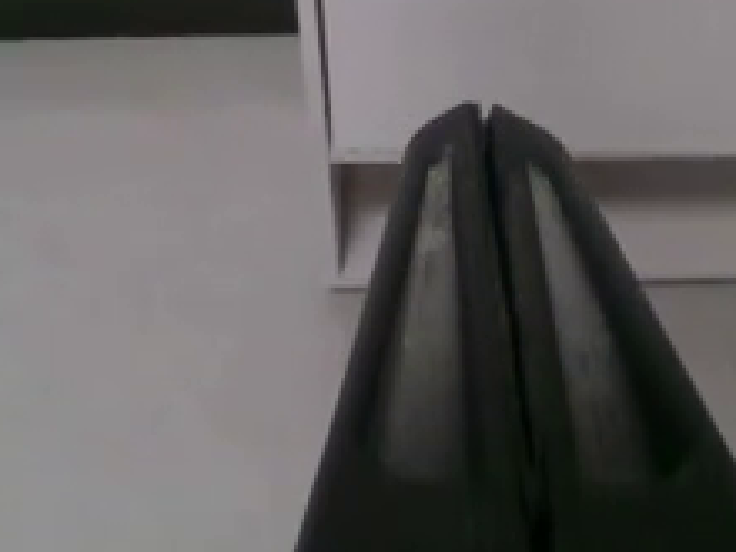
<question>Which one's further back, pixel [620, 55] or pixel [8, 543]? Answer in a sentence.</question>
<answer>Pixel [8, 543], it's more distant.</answer>
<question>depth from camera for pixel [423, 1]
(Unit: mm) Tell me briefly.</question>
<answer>About 504 millimetres.</answer>
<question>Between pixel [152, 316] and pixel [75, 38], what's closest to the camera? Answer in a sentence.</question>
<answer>Pixel [152, 316] is the nearer one.</answer>
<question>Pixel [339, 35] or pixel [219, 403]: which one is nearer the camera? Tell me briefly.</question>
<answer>Pixel [339, 35].</answer>
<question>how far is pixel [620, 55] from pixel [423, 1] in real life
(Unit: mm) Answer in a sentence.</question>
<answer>I get 105 millimetres.</answer>
